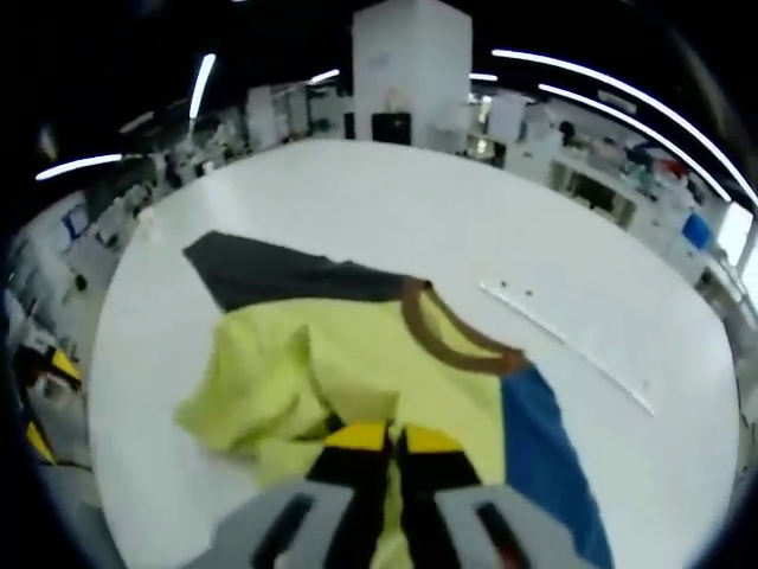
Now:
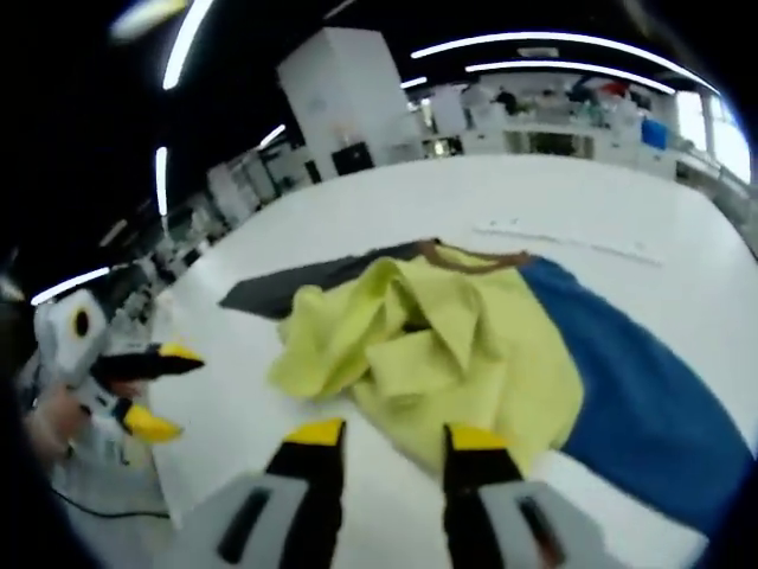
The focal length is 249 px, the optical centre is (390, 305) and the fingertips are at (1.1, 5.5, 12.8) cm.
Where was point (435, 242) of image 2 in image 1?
[425, 286]
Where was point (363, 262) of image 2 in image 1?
[331, 278]
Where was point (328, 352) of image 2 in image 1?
[243, 409]
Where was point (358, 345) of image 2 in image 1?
[270, 422]
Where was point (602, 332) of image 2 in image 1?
[552, 498]
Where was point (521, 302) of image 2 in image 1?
[489, 429]
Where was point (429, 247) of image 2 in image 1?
[414, 291]
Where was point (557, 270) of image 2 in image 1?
[545, 397]
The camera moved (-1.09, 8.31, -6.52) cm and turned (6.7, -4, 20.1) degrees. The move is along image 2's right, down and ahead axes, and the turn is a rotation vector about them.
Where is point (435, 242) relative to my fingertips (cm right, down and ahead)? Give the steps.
Same point in image 1: (425, 286)
Lens distortion: small
With the camera's turn undone = (425, 286) rotated by (-6.7, 4, -20.1) degrees = (439, 301)
Shift in y = 301 - 242 = 59 px
Pixels from centre = 301 - 305 = -4 px
Depth = (focal length × move down - pixels from centre × move ahead) / shift = (249 × 8.31 - (-4) × (-6.52)) / 59 = (2069.19 - 26.08) / 59 = 2043.11 / 59 = 34.6 cm
Right of the camera ≈ 6.5 cm
Down from the camera ≈ -9.1 cm
From the fingertips = (right, down, depth) - fingertips = (6.5, -9.1, 34.6) - (1.1, 5.5, 12.8) = (5.4, -14.6, 21.8) cm
Between the fingers? no
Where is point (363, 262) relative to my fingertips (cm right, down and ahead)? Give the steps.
Same point in image 1: (331, 278)
Lens distortion: small
With the camera's turn undone = (331, 278) rotated by (-6.7, 4, -20.1) degrees = (348, 325)
Shift in y = 325 - 262 = 63 px
Pixels from centre = 325 - 305 = 20 px
Depth = (focal length × move down - pixels from centre × move ahead) / shift = (249 × 8.31 - 20 × (-6.52)) / 63 = (2069.19 - (-130.4)) / 63 = 2199.59 / 63 = 34.9 cm
Right of the camera = (x - centre x) × depth / focal length = (363 - 390) × 34.9 / 249 = -3.8 cm
Down from the camera = (y - centre y) × depth / focal length = (262 - 305) × 34.9 / 249 = -6.0 cm
From the fingertips = (right, down, depth) - fingertips = (-3.8, -6.0, 34.9) - (1.1, 5.5, 12.8) = (-4.9, -11.5, 22.1) cm
Between the fingers? no
